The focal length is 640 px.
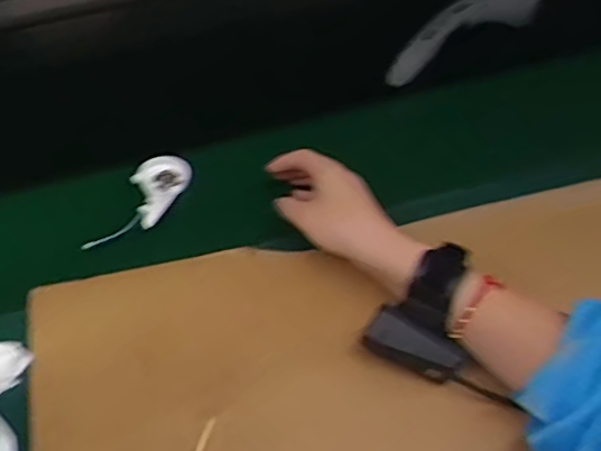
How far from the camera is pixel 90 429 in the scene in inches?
18.19

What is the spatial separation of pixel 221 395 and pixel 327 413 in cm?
8.2

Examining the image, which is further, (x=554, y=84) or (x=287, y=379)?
(x=554, y=84)

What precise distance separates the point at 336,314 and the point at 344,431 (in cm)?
9.5

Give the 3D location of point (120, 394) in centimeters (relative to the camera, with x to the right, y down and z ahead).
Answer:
(-13.5, 12.6, 47.7)

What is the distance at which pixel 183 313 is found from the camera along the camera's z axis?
1.726ft

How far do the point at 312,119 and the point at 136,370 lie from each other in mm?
713

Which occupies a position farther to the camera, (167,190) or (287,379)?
(167,190)

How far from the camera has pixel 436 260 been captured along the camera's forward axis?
487 millimetres

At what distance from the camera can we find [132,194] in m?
0.605

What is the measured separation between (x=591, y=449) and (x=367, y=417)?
0.151 meters

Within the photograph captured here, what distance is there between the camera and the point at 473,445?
47.5 centimetres

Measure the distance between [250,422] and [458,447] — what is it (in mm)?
153

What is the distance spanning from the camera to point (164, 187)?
2.038ft

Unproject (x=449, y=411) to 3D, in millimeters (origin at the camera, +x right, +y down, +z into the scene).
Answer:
(111, 139, 489)

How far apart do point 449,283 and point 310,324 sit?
12.0 cm

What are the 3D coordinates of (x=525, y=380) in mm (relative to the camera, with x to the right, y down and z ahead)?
(163, 113, 477)

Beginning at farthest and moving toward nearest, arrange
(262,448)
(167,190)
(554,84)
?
(554,84) > (167,190) > (262,448)

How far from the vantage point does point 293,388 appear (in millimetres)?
498

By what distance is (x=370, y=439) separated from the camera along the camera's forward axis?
18.90 inches

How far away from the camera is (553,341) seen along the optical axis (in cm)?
47.6

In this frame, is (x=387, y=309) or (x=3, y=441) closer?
(x=3, y=441)

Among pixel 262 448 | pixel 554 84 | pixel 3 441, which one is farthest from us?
pixel 554 84
